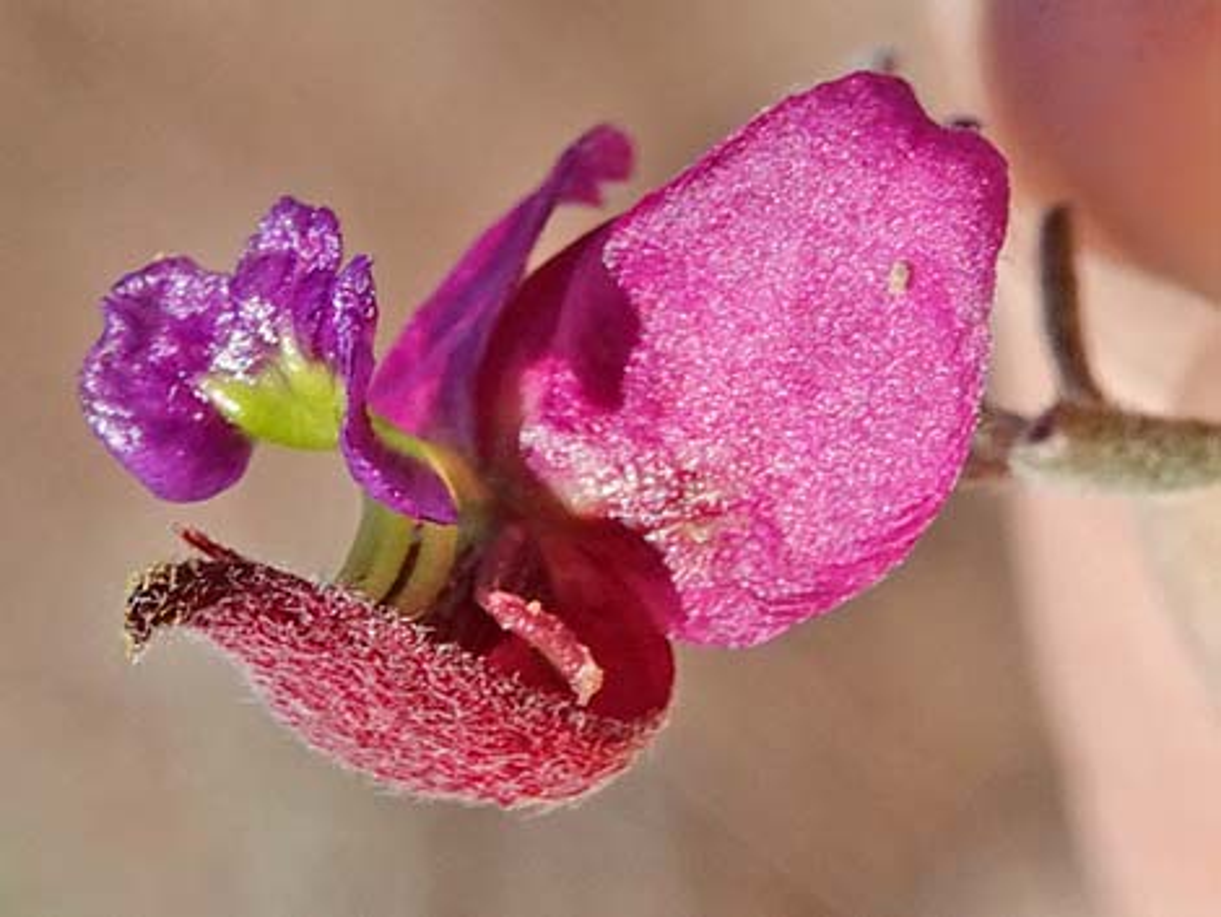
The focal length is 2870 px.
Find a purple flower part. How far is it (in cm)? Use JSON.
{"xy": [772, 357], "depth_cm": 3.3}
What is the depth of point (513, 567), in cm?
3.4
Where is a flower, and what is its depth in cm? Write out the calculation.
Location: (572, 440)
Opposite edges: (128, 619), (993, 268)
Size in the image = √((993 − 128)² + (619 − 268)²) = 934 px
Actual size ≈ 1.1 cm
Distance from the camera = focal length × actual size / size in the image = 2870 × 1.1 / 934 = 3.4 cm
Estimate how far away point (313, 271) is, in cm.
3.2
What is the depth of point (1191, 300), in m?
0.050
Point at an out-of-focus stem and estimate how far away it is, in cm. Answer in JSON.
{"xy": [1063, 310], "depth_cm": 4.1}
